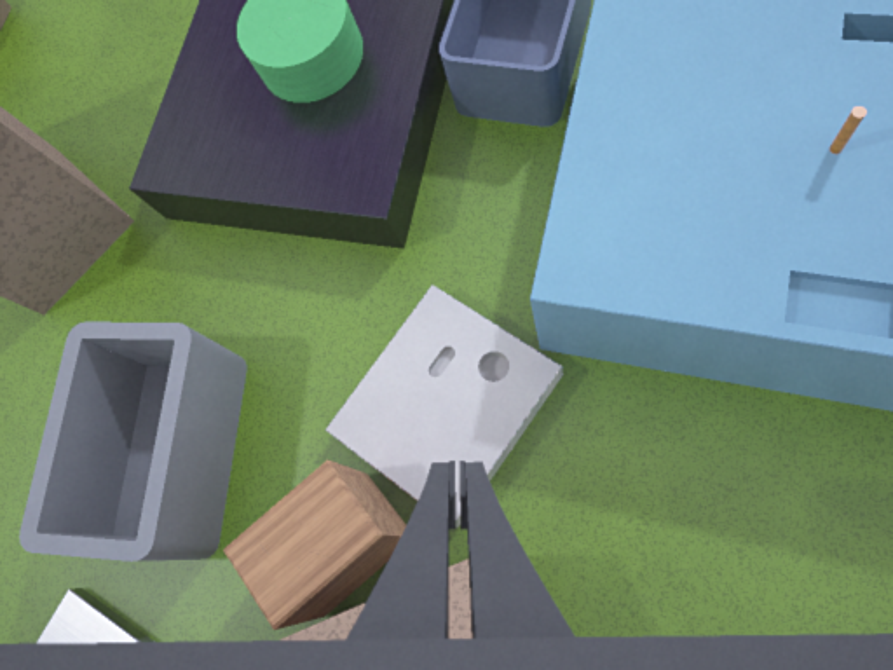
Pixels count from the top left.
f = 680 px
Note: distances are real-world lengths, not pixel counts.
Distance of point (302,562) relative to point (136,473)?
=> ~124 millimetres
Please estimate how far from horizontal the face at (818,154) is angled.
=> ~0 degrees
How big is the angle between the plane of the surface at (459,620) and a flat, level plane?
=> ~0 degrees
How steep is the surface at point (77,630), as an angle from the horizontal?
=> ~0 degrees
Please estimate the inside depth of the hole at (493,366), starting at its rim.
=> ~8 millimetres
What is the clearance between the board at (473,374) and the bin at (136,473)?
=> ~50 millimetres
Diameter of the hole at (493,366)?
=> ~14 millimetres
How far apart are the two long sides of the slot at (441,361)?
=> ~7 millimetres
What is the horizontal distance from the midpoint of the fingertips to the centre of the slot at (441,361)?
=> ~68 millimetres
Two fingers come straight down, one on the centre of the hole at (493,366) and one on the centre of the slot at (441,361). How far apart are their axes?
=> ~23 millimetres
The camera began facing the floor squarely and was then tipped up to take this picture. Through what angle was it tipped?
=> ~21 degrees
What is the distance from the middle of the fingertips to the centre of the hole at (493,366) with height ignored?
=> ~59 millimetres
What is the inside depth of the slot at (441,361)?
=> ~4 millimetres
